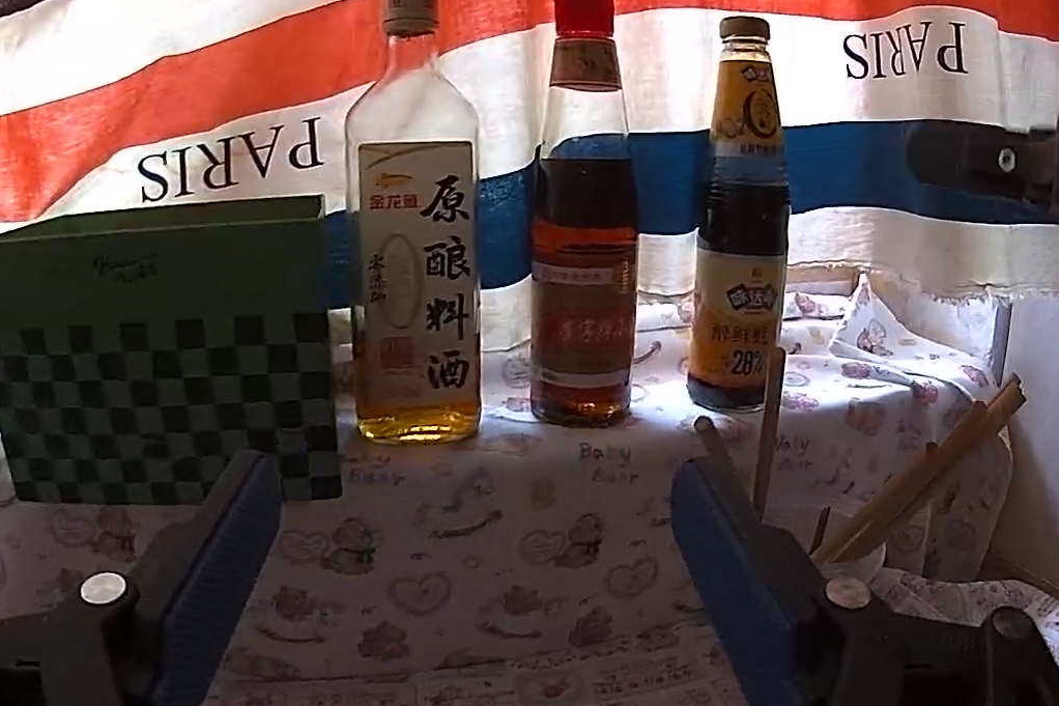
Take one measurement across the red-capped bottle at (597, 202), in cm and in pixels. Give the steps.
Physical size ≈ 5.9 cm
Edges: (534, 202), (636, 203)
Apparent size = √((636 - 534)² + (203 - 202)²) = 102 px
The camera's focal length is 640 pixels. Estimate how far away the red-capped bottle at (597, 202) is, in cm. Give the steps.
Depth = focal length · physical size / apparent size = 640 · 5.9 / 102 = 37.0 cm
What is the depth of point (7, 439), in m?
0.245
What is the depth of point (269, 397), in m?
0.269
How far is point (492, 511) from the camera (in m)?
0.330
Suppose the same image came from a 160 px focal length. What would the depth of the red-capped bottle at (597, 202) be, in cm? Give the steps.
Depth = focal length · physical size / apparent size = 160 · 5.9 / 102 = 9.3 cm
